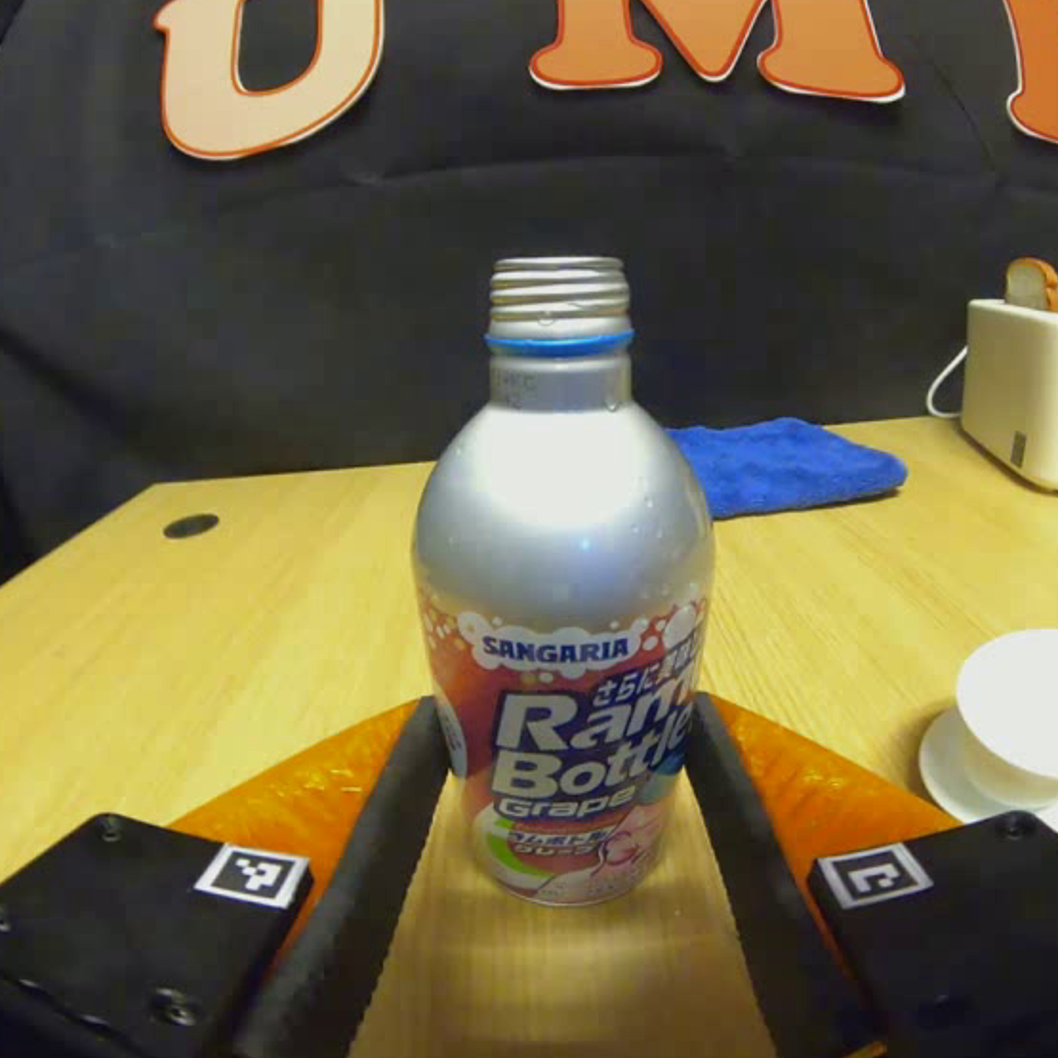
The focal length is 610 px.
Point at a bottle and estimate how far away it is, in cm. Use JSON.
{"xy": [565, 529], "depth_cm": 9.2}
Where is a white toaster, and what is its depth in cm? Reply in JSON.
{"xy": [1057, 386], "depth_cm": 34.1}
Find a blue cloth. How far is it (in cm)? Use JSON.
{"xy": [776, 467], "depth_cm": 40.3}
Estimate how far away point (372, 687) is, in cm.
23.7
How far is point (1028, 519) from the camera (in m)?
0.323
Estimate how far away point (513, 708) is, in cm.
10.0
